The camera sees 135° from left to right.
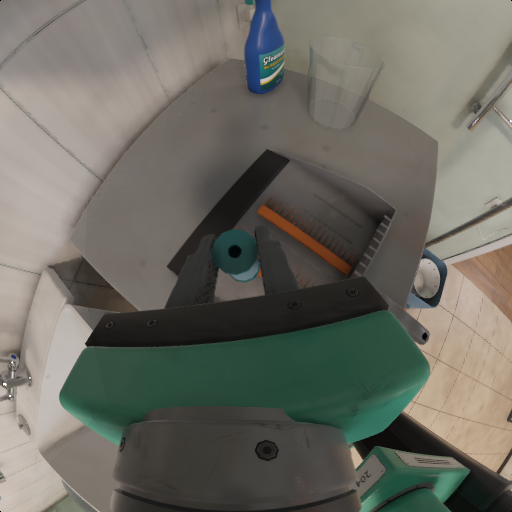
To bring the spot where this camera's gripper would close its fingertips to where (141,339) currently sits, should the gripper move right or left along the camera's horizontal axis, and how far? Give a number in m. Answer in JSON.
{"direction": "left", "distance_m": 0.022}

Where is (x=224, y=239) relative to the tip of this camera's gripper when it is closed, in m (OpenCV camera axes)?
(-0.007, -0.001, -0.027)

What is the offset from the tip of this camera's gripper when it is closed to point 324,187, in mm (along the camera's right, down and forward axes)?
(118, -91, 117)

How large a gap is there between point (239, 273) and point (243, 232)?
30mm

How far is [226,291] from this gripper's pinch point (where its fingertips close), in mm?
110

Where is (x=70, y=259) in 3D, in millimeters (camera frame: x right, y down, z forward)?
(-422, 8, 369)

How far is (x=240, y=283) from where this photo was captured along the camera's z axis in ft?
0.91

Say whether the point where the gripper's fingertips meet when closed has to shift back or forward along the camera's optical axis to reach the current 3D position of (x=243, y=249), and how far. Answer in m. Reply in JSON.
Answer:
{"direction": "back", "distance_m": 0.029}

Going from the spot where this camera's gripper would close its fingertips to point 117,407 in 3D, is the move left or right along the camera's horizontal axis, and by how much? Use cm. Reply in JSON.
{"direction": "left", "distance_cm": 1.9}

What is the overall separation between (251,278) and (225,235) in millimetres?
66

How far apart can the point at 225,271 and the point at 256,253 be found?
2.5 centimetres

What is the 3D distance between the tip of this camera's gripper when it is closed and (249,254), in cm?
3.4

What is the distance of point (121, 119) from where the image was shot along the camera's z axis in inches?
12.58

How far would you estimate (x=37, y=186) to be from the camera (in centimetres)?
22.5

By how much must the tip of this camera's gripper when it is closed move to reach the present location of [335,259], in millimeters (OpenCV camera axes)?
(120, 16, 87)

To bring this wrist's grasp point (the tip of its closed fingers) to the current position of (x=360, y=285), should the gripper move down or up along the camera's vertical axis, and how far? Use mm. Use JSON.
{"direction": "down", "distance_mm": 22}

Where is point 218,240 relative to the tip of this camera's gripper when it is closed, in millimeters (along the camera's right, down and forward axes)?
(-11, 0, -26)

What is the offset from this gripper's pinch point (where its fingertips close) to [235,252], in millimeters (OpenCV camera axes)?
(1, 8, -25)

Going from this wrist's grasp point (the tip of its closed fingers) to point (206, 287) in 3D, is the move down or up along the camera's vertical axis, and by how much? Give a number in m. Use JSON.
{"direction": "down", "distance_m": 0.029}

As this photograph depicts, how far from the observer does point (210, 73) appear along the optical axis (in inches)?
15.61
